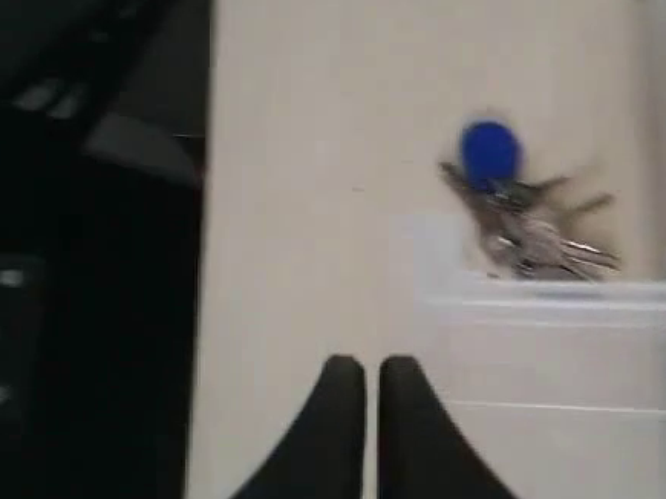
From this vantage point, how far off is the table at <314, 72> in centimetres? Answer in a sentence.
The distance between the camera and the table at <314, 72> comes out to 39.2cm.

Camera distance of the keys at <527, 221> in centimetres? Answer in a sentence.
From where the picture was taken, the keys at <527, 221> are about 37.5cm away.

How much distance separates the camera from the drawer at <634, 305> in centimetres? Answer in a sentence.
In camera coordinates, the drawer at <634, 305> has a depth of 36.8cm.

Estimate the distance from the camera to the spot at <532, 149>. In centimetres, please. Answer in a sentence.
In this image, the depth of the spot at <532, 149> is roughly 38.5cm.

